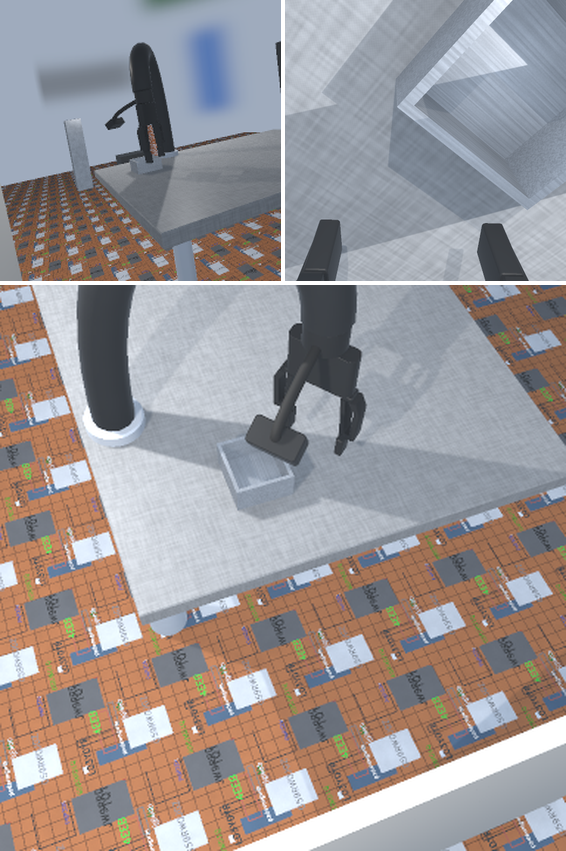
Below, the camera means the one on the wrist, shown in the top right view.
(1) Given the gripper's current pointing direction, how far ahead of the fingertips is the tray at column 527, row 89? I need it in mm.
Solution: 45 mm
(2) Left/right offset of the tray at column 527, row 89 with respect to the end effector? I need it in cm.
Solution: right: 7 cm
